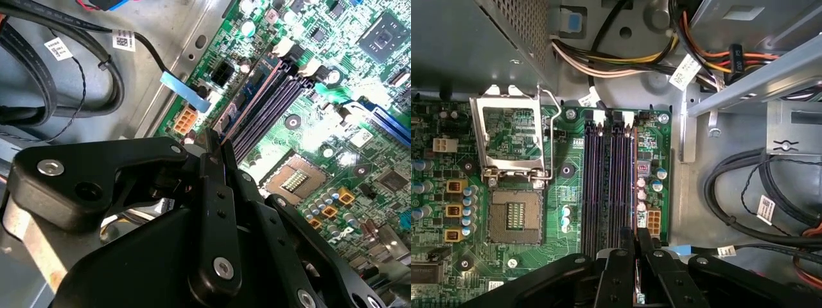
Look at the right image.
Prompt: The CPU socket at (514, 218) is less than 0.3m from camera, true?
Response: Yes.

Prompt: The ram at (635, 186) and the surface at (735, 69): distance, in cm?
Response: 10.8cm.

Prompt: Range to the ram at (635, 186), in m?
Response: 0.190m.

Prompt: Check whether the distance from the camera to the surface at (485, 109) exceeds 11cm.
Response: Yes.

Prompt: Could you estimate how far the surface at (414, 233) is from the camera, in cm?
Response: 19.0cm.

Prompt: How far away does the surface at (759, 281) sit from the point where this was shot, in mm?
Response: 85mm.

